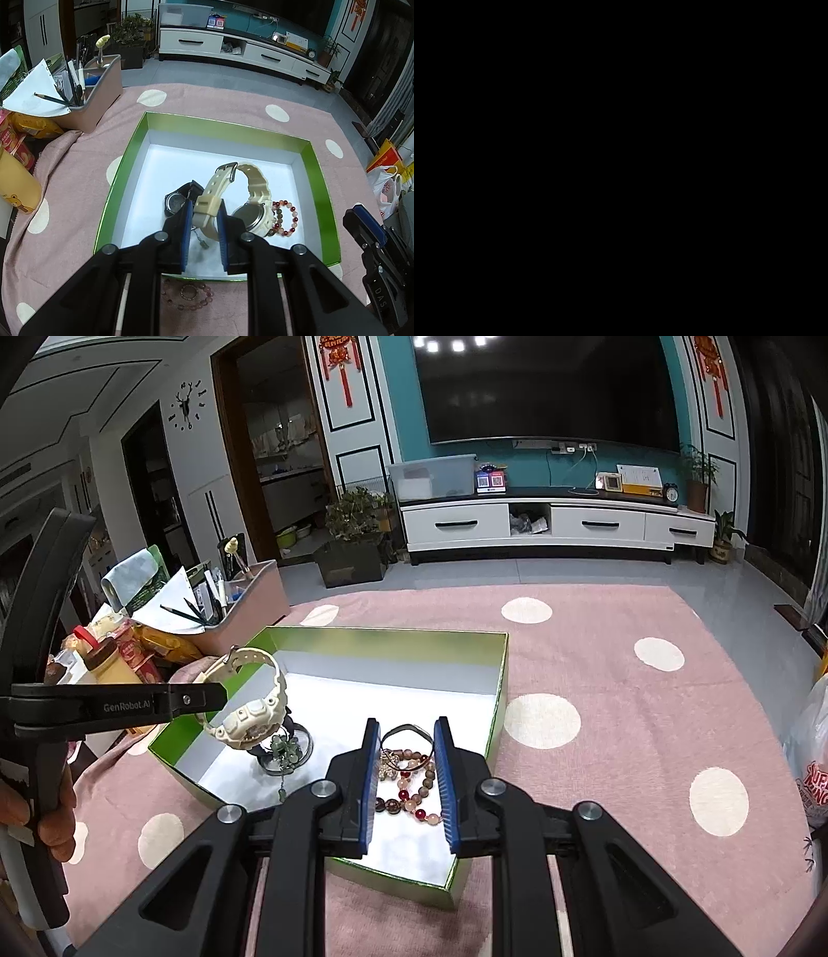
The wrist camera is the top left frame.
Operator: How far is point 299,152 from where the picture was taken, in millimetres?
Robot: 281 millimetres
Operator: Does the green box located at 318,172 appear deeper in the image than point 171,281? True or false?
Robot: true
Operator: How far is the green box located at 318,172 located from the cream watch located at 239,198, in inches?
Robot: 5.2 inches
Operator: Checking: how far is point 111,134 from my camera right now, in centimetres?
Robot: 29.0 centimetres
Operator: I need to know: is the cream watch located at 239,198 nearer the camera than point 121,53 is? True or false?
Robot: true
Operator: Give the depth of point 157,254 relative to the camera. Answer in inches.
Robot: 2.6 inches
